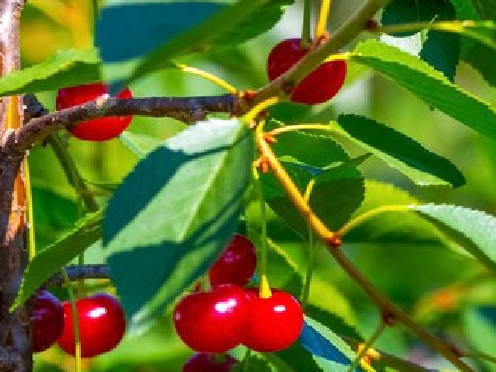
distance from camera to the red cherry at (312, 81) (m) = 0.473
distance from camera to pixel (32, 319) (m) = 0.504
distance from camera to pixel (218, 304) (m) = 0.460
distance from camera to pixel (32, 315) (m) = 0.505
